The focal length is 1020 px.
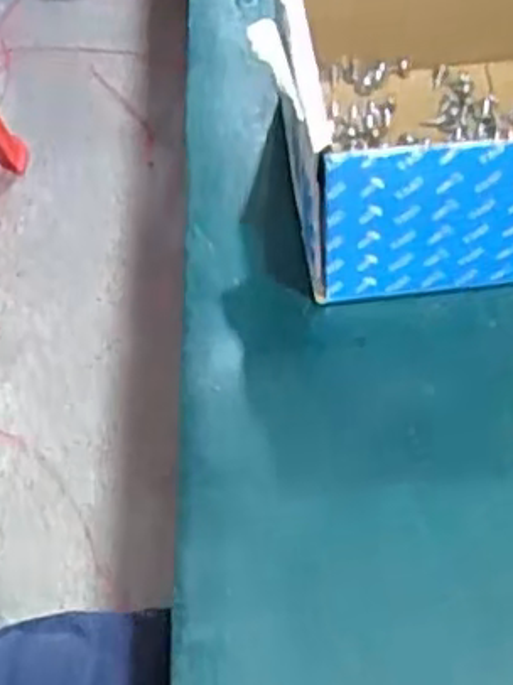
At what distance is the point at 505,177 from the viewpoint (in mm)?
283

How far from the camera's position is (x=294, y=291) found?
334mm

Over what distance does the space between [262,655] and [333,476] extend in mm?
56

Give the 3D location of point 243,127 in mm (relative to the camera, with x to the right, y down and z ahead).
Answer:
(-5, -80, 380)

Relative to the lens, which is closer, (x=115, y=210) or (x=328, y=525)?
(x=328, y=525)

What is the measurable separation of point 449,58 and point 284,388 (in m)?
0.146

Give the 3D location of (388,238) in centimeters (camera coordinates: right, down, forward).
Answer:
(4.0, -3.1, 30.6)

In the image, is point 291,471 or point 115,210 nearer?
point 291,471

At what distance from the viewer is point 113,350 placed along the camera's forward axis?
4.052ft

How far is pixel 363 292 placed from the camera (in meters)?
0.329

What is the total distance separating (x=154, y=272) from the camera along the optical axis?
4.123 ft

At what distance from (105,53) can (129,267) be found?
325 millimetres

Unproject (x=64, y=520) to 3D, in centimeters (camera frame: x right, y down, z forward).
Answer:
(-20.2, 18.9, 109.0)

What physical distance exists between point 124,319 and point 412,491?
3.178 feet

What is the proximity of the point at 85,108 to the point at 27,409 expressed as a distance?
44.3 centimetres

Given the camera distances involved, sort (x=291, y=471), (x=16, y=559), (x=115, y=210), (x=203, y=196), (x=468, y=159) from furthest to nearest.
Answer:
(x=115, y=210), (x=16, y=559), (x=203, y=196), (x=291, y=471), (x=468, y=159)

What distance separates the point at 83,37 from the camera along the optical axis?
1.411 metres

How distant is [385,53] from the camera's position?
37.2 cm

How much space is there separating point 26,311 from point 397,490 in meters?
1.000

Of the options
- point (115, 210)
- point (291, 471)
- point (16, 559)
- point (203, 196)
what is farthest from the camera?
point (115, 210)

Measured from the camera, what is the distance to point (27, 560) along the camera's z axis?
1.066 metres

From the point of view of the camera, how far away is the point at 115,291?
49.31 inches
